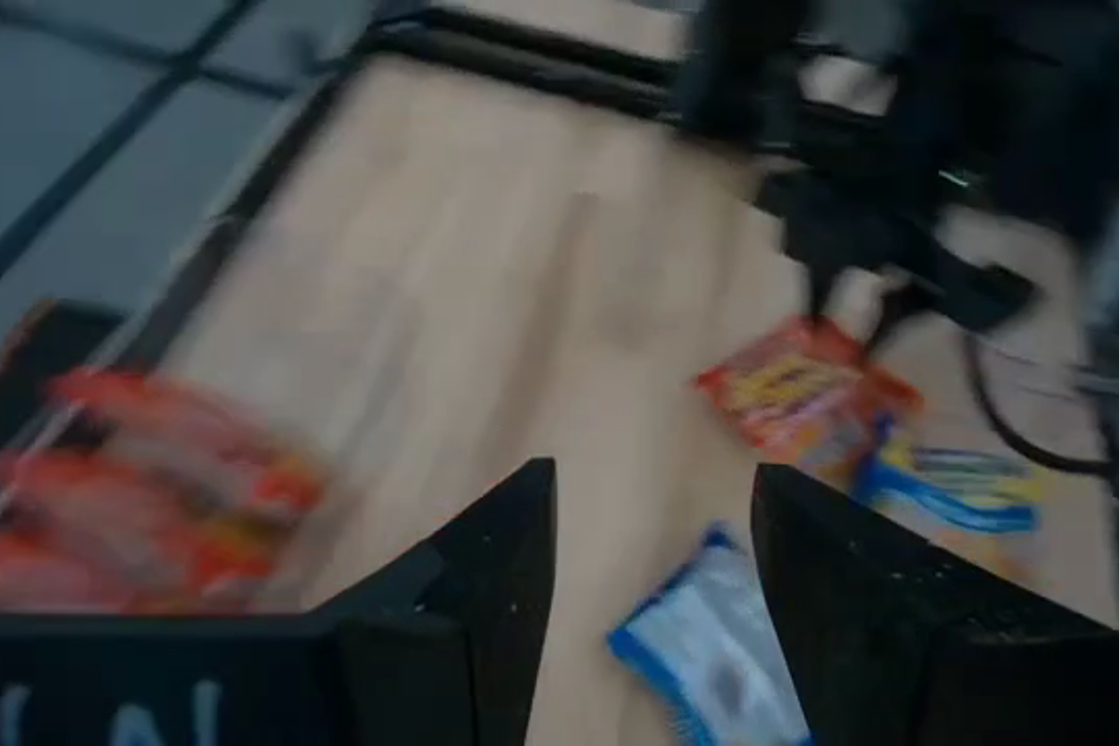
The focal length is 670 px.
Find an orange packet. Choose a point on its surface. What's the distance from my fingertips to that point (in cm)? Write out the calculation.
Where the fingertips would meet: pixel (665, 496), depth ≈ 11.0 cm
Orange packet: pixel (790, 390), depth ≈ 51.6 cm
Ahead = object depth − fingertip depth = 51.6 − 11.0 = 40.6 cm
Right of the fingertips ≈ 13.4 cm
Down from the fingertips ≈ -1.0 cm
Straight-line distance = √(ahead² + right² + down²) = √(40.6² + 13.4² + (-1.0)²) = 42.8 cm
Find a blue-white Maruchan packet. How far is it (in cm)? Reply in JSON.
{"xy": [693, 641], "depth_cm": 39.4}
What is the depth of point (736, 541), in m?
0.472
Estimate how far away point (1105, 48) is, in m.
0.279
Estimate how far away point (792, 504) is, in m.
0.089
